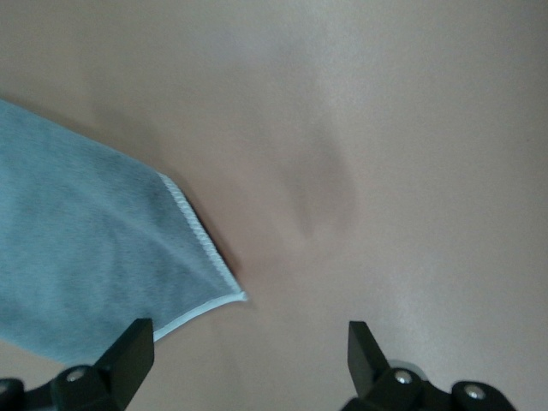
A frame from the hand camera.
What distance separates point (498, 98) from the camera? Report lengths in centimeters.
21 cm

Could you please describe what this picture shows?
A blue cloth with a lighter stitched edge lies on a plain beige surface, with two black gripper fingers visible at the bottom.

Any idea how far point (260, 366) is from the cloth at (95, 256)? Report lengths in centimeters.
15 cm

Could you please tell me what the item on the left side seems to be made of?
Soft woven fabric

How far into the scene is the cloth at (95, 256), counting from the camera? Report lengths in centimeters.
26 cm

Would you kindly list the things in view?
A blue cloth, a beige surface, black gripper fingers

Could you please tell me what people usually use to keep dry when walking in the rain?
An umbrella or raincoat

